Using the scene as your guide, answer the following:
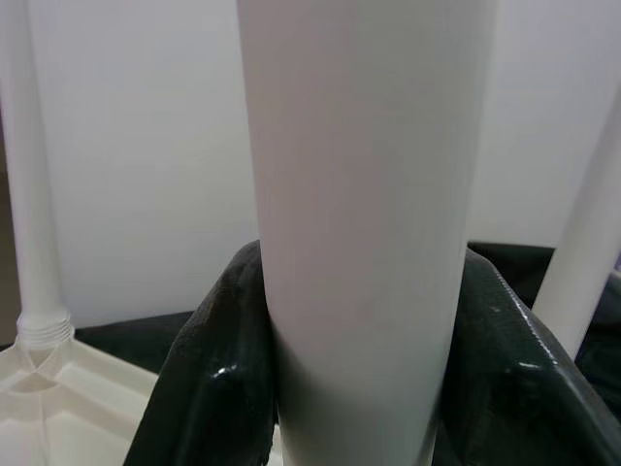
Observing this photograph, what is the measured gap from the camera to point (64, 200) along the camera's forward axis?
44.5 cm

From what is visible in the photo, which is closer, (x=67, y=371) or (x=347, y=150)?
(x=347, y=150)

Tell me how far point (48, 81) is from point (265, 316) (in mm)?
470

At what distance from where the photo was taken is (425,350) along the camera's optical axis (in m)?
0.060

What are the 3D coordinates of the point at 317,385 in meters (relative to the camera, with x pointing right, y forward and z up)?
(0.000, 0.062, -0.024)

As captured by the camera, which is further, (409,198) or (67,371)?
(67,371)

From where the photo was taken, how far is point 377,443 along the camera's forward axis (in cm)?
6.5

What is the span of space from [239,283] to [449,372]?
3.7 cm

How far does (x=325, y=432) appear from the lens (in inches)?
2.59

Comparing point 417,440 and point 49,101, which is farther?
point 49,101

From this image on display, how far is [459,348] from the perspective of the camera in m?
0.061

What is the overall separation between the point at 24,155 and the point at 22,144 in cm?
1.2

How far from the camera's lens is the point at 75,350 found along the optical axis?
45.4 centimetres

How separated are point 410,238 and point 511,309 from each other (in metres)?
0.021

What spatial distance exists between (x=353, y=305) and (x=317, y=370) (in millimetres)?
13

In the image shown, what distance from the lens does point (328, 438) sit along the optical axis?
66 mm

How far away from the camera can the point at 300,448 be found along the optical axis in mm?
71

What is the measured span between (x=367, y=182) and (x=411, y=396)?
3.5 cm

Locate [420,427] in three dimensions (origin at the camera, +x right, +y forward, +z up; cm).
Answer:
(1.8, 6.6, -3.3)

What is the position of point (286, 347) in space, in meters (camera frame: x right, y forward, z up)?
(-0.005, 0.063, -0.018)

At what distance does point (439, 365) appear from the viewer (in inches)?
2.47
